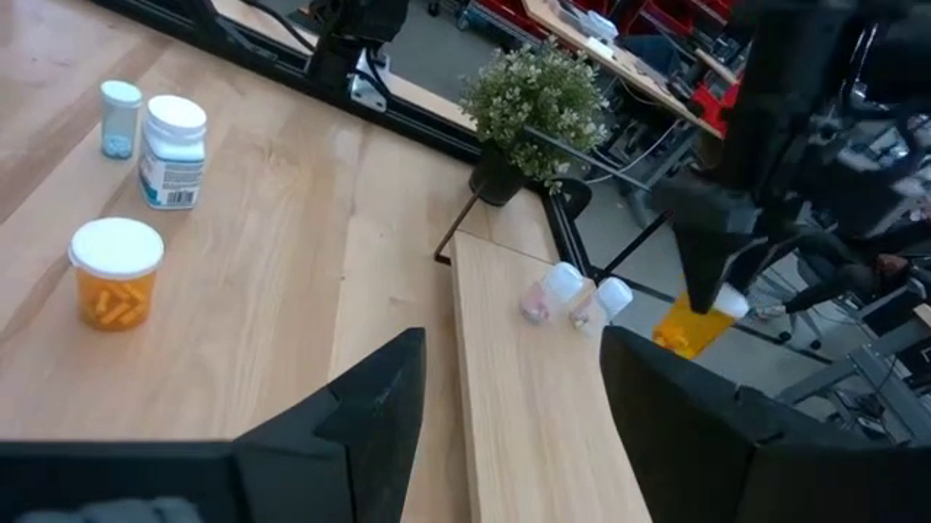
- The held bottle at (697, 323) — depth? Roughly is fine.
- Estimated at 36 centimetres.
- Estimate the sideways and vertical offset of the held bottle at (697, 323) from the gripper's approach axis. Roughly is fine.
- The in-plane displacement from the gripper axis to the held bottle at (697, 323) amounts to 17 centimetres right and 11 centimetres down.
